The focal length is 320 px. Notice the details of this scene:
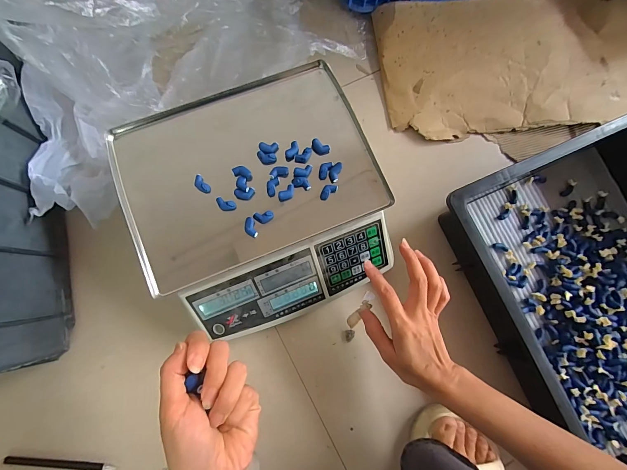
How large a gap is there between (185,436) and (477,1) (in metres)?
0.717

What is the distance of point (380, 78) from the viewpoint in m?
0.517

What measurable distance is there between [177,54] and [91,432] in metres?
0.542

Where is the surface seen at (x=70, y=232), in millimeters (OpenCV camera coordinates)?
(-341, -4, 443)

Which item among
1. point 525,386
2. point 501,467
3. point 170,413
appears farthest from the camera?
point 525,386

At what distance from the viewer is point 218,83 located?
48.9cm

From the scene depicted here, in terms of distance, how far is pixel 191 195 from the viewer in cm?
34.9

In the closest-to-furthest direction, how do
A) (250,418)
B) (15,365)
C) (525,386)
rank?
(250,418)
(15,365)
(525,386)

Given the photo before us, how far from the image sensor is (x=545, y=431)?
0.992 ft

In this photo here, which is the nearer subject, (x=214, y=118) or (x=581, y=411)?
(x=214, y=118)

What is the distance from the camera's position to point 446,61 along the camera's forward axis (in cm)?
51.7

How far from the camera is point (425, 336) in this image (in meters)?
0.347

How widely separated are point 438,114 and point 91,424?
0.678 m

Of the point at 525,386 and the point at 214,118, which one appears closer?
the point at 214,118

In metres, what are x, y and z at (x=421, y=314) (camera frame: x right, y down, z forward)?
(0.120, 0.088, 0.349)

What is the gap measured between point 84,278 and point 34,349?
10.3cm

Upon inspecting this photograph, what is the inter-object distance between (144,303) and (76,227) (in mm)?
143

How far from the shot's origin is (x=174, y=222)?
0.342m

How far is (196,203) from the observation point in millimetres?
350

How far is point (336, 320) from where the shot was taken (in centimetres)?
45.2

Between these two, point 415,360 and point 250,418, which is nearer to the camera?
point 250,418

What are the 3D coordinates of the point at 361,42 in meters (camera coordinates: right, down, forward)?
(0.081, -0.322, 0.527)

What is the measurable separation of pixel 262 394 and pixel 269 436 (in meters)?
0.052
